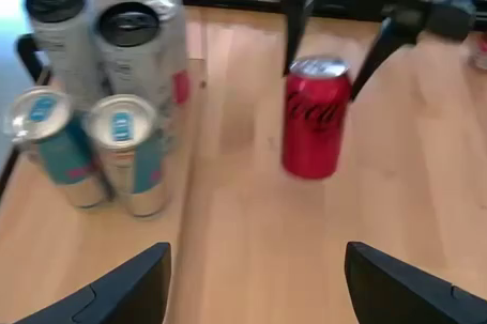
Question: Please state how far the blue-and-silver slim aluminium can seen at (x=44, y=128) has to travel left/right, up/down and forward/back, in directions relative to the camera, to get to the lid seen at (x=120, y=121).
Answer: Right by 2.2 inches, up by 0.2 inches and forward by 0.1 inches

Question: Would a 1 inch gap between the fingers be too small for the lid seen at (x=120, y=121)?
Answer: Yes

